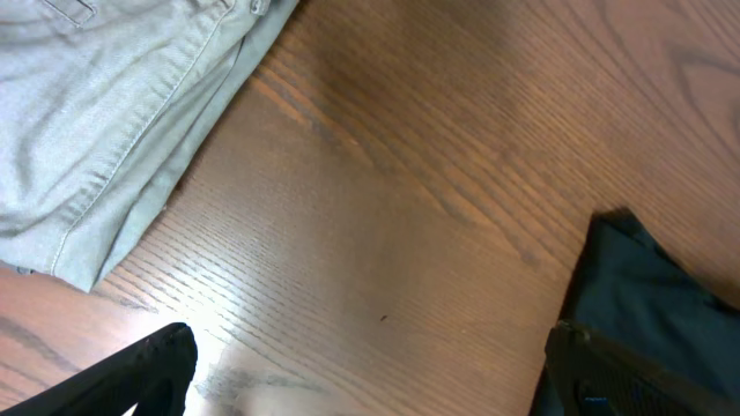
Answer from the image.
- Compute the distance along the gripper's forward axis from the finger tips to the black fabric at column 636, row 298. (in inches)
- 8.8 in
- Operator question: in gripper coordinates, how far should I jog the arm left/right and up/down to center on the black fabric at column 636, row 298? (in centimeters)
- 26.2 cm right / 17.1 cm down
